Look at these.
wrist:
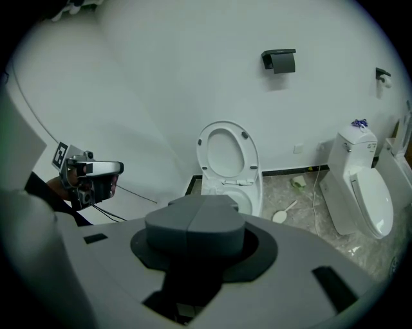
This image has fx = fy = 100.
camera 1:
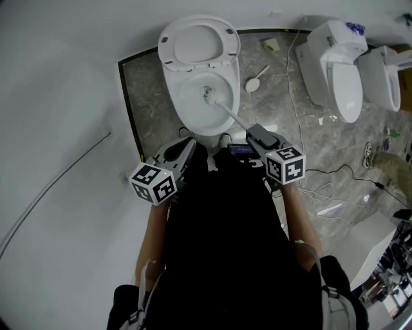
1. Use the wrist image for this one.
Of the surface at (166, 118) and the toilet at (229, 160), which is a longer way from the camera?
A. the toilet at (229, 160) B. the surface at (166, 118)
B.
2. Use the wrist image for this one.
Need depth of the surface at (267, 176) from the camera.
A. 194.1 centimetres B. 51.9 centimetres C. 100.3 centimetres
C.
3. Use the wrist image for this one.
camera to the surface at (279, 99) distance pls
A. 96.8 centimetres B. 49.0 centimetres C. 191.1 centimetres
B.
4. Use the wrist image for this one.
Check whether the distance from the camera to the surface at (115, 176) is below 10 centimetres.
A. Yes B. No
B.
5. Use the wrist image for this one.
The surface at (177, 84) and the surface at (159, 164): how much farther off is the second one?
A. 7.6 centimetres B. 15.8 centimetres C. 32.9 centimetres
C.
